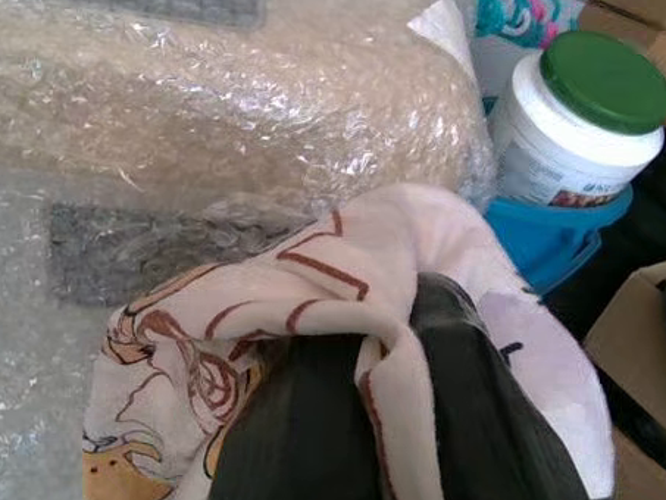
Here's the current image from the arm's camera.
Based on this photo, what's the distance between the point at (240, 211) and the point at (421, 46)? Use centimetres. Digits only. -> 9.2
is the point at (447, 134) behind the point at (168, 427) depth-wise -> Yes
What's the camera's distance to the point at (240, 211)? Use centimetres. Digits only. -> 22.0
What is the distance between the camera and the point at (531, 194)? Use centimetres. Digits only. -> 55.1
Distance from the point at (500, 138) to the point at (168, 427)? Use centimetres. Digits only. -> 51.4
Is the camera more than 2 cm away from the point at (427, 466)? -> Yes
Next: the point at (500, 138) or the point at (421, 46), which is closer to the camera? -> point at (421, 46)
